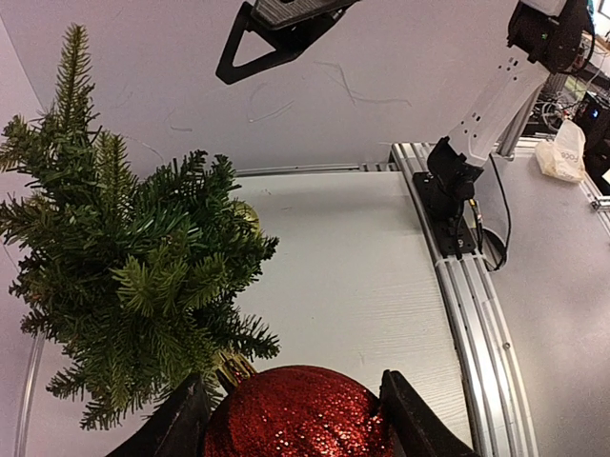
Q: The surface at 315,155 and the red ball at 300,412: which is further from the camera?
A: That's the surface at 315,155.
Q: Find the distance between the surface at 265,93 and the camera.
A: Close to 571 millimetres.
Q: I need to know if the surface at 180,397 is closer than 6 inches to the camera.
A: Yes.
